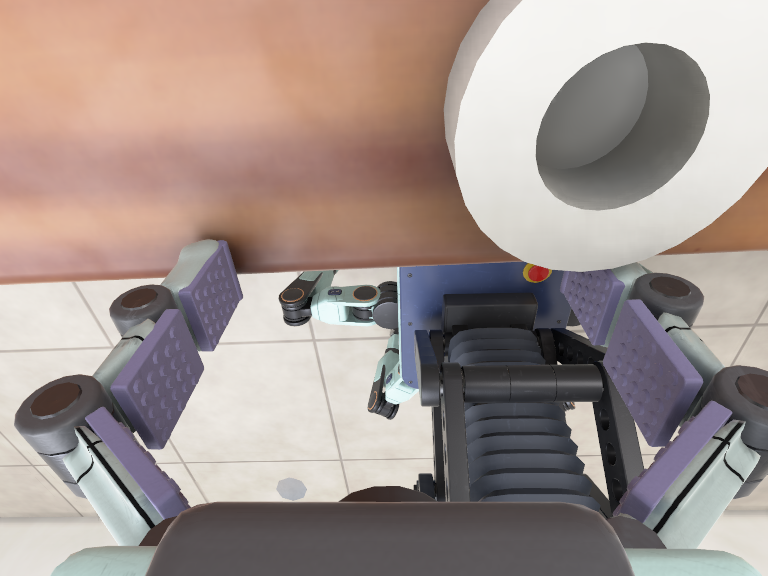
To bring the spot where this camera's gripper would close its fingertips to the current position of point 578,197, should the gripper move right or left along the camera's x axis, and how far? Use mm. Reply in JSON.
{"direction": "right", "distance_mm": 43}

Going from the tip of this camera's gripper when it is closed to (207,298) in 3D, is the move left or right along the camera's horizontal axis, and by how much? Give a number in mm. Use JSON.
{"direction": "left", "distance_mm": 55}

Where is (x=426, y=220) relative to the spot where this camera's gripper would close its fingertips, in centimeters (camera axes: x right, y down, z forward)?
(0.8, -1.3, -0.9)

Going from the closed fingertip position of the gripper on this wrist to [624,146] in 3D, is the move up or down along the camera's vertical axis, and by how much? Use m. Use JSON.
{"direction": "up", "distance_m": 0.029}

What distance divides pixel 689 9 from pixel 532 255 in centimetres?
5.4

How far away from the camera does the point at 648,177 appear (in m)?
0.100

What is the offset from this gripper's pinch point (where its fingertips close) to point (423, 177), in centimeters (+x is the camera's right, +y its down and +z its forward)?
(0.7, -2.4, -1.7)

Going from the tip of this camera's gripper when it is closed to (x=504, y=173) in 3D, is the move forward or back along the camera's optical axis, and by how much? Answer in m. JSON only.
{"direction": "back", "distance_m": 0.045}

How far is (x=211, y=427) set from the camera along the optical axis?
1486 mm

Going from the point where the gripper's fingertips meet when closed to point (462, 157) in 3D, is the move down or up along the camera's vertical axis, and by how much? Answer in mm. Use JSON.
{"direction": "up", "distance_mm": 20}

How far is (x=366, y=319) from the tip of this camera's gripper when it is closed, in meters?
0.696

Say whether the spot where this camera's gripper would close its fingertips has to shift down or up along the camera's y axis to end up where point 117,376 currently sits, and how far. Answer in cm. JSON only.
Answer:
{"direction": "down", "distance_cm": 2.6}

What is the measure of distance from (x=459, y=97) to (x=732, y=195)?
6.6 centimetres

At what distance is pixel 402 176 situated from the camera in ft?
0.403

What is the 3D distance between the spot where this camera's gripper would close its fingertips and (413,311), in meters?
0.643

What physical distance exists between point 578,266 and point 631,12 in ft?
0.178

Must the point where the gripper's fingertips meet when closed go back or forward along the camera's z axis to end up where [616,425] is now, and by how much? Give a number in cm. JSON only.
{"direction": "forward", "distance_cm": 33.0}

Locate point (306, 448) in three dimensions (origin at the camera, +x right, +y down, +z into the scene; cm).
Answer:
(-27.8, 57.7, 154.6)

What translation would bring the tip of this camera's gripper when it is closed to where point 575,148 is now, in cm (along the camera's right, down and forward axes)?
(4.7, -3.0, -2.3)

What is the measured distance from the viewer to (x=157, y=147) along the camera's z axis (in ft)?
0.392
